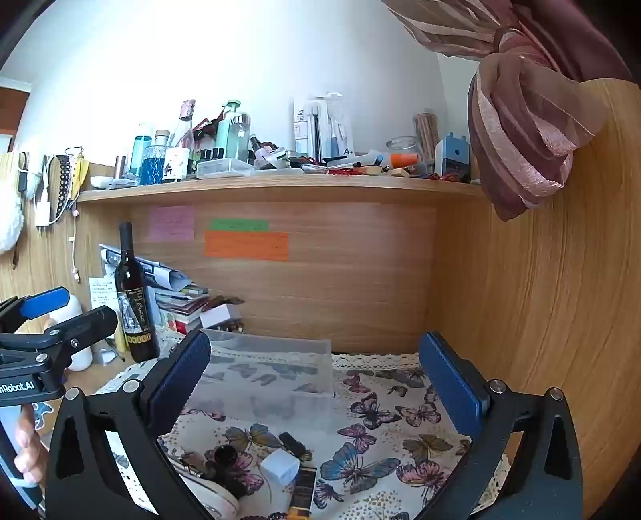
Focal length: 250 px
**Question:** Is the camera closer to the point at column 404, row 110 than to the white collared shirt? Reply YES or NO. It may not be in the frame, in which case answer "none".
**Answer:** none

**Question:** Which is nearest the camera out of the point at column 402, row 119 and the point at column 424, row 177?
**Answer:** Pretty sure it's the point at column 424, row 177.

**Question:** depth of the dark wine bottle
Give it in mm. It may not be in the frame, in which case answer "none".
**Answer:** About 387 millimetres.

